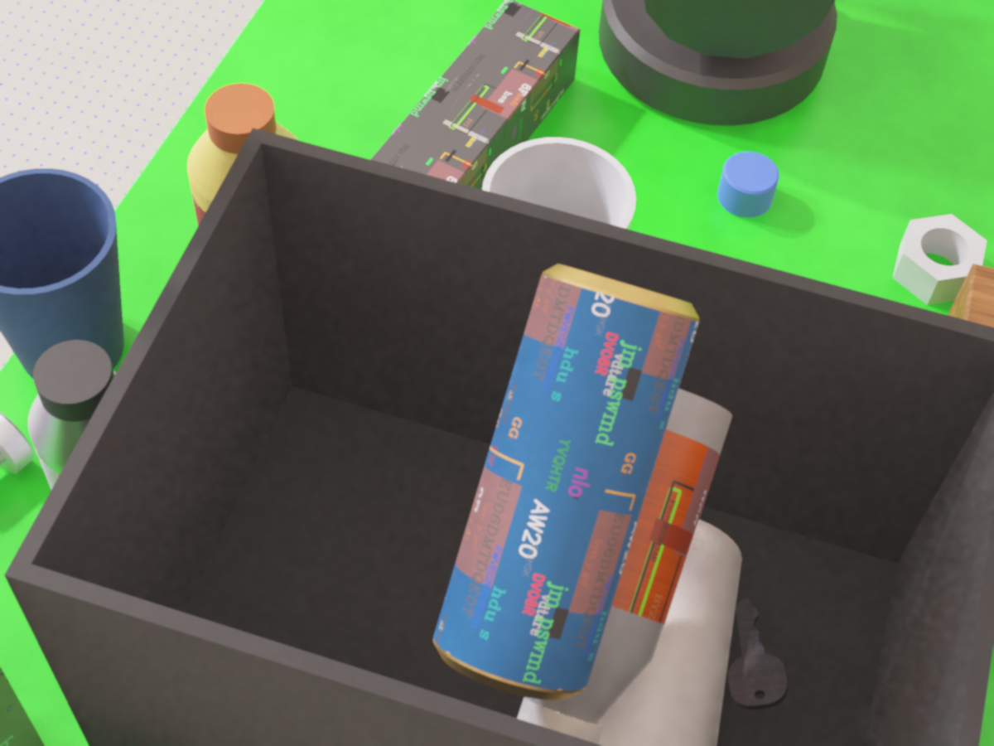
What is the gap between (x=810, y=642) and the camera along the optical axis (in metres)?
0.661

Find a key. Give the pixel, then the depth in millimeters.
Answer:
(755, 666), 602 millimeters

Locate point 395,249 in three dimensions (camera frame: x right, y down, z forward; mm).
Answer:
(-40, -49, 613)

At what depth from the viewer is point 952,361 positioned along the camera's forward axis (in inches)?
22.16

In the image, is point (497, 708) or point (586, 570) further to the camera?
point (497, 708)

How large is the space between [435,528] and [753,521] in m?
0.143

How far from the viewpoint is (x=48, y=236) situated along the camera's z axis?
0.707 m

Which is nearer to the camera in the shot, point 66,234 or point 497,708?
point 497,708

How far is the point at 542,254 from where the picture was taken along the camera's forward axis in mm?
587

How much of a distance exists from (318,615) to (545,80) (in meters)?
0.309

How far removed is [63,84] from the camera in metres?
1.823

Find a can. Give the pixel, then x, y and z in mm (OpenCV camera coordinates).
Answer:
[564,483], at (21, 34, 478)

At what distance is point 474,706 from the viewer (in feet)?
1.518

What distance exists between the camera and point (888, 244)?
2.593ft

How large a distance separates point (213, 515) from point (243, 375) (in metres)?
0.063

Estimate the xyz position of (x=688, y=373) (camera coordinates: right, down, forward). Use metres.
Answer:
(0.077, 0.000, 0.619)

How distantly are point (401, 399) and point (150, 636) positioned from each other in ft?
0.784

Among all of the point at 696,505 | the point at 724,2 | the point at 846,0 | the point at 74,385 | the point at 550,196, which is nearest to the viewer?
the point at 696,505

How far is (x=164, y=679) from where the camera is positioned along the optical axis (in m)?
0.512
